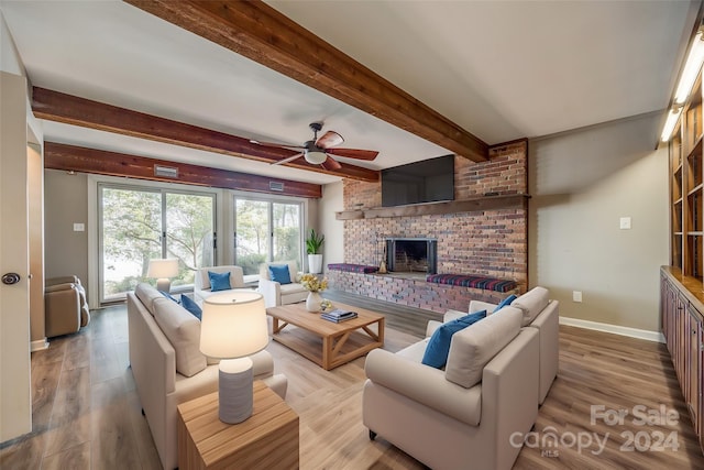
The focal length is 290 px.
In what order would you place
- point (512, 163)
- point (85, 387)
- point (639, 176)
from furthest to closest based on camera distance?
point (512, 163), point (639, 176), point (85, 387)

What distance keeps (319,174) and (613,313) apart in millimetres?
5025

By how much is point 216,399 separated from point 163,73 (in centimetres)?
238

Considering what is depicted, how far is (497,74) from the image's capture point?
91.2 inches

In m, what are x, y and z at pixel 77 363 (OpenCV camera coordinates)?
(-2.62, 1.23, 2.73)

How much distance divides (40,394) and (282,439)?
233 cm

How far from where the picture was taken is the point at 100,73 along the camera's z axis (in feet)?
7.38

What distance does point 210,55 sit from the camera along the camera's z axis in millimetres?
2027

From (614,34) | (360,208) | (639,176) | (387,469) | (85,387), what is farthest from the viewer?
(360,208)

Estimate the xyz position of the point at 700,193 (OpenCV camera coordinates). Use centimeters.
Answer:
(300, -36, 247)

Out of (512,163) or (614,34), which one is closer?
(614,34)

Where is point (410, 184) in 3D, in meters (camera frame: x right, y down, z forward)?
(1.07, -0.92, 5.19)

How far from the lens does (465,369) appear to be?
1.33 m

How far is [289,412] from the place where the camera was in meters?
1.35

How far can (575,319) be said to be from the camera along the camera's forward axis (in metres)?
3.67

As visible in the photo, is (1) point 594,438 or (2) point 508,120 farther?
(2) point 508,120

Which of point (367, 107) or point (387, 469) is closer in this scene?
point (387, 469)

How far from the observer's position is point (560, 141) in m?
3.77

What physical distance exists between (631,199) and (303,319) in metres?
3.99

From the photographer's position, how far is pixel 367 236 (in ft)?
20.0

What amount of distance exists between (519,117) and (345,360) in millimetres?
3206

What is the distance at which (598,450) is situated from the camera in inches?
66.5

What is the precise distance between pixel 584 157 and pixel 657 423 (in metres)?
2.91
